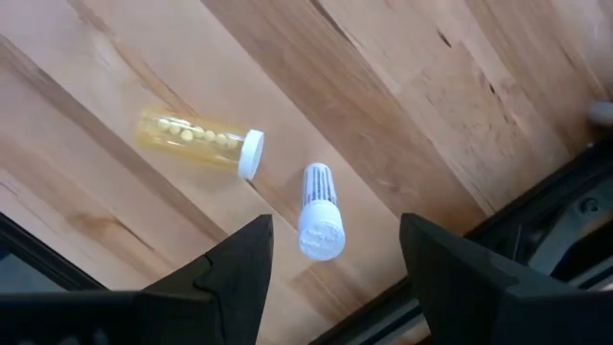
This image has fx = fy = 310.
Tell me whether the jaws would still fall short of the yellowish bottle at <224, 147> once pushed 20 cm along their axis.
nope

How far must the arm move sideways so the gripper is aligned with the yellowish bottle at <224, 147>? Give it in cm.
left: 6.1

